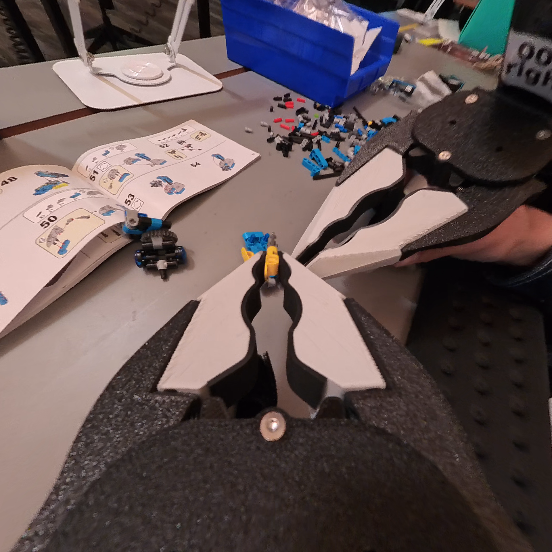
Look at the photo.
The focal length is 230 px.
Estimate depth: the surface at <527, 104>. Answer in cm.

~12.7 centimeters

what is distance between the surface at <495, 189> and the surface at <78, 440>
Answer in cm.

~19.4 centimeters

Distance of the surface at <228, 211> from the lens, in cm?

~26.1 centimeters

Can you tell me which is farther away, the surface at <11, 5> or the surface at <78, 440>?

The surface at <11, 5>

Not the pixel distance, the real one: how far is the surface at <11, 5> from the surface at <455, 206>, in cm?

~206.9 centimeters

